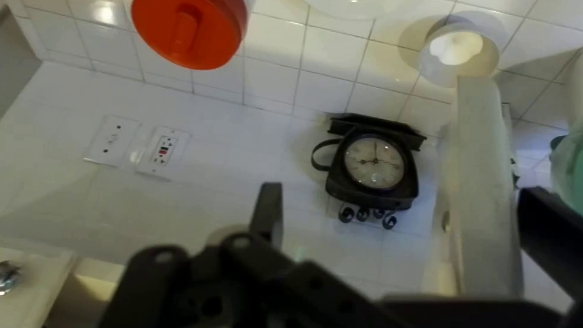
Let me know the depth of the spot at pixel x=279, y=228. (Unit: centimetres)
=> 14.0
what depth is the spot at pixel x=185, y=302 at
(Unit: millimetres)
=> 111
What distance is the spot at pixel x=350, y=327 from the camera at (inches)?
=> 3.1
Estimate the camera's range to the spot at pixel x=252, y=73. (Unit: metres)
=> 0.897
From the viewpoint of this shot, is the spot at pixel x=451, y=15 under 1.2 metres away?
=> yes
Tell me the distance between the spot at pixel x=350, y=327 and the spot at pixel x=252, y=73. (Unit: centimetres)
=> 85.1
